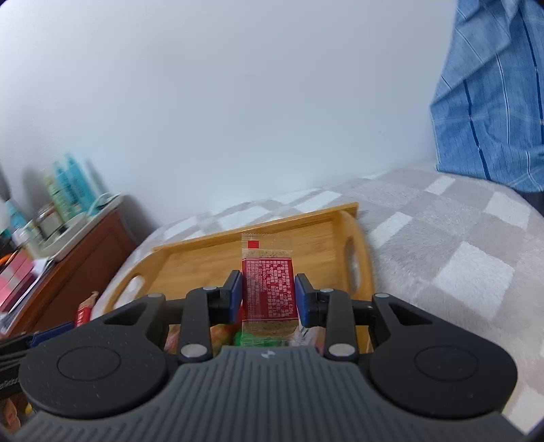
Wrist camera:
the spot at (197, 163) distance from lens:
58.6 centimeters
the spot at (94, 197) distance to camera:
62.9 centimeters
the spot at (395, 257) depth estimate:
26.7 centimeters
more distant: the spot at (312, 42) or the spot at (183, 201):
The spot at (183, 201)
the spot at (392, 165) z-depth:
51.7 centimeters
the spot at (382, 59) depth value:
40.3 centimeters
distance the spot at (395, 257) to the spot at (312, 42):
42.2 centimeters
